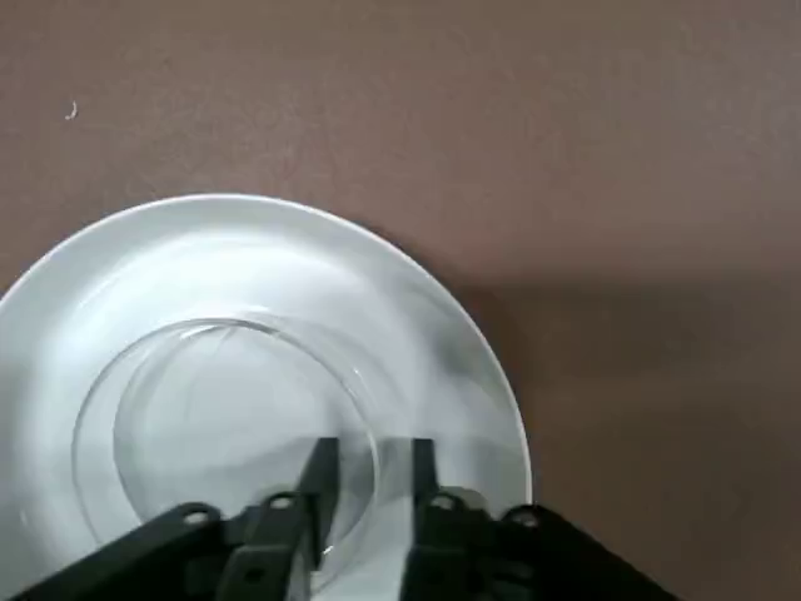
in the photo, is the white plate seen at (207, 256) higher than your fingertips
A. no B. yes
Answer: B. yes
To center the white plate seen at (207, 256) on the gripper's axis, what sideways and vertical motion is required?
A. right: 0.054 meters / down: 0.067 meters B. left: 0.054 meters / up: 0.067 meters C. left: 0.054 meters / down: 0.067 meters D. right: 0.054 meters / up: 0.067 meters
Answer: B. left: 0.054 meters / up: 0.067 meters
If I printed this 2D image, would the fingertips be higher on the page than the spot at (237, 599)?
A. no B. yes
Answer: B. yes
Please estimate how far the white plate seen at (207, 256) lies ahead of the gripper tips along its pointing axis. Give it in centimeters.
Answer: 0.7 centimeters
